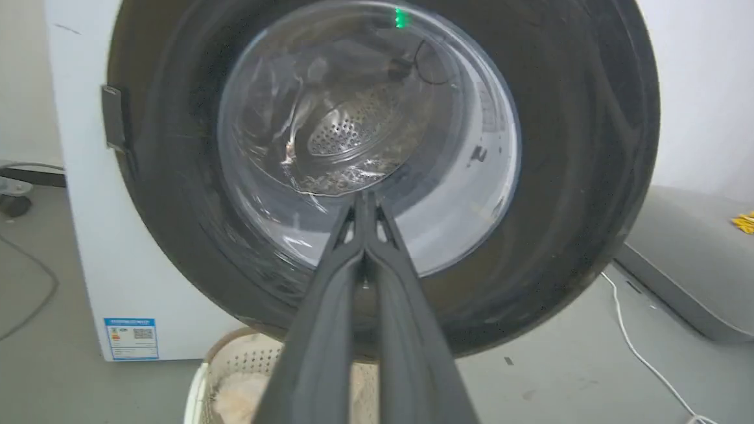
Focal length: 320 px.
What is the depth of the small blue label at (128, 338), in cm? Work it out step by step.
Actual size ≈ 7.2 cm
Edge pixels: (108, 339), (156, 338)
Apparent size = √((156 - 108)² + (339 - 338)²) = 48 px
Distance from the camera = focal length · actual size / apparent size = 320 · 7.2 / 48 = 48.0 cm
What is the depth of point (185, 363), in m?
0.57
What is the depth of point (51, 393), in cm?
47.4
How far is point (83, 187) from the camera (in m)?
0.35
